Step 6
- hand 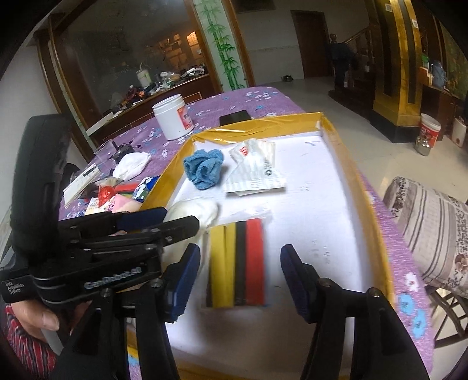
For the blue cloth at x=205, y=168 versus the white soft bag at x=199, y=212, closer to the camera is the white soft bag.
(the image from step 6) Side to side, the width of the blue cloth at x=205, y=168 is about 4.9 centimeters.
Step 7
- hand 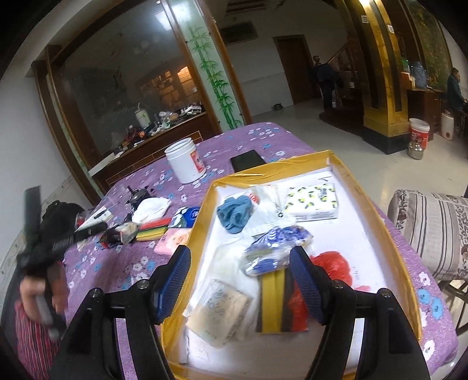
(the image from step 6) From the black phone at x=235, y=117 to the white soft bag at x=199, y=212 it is 33.0 centimeters.
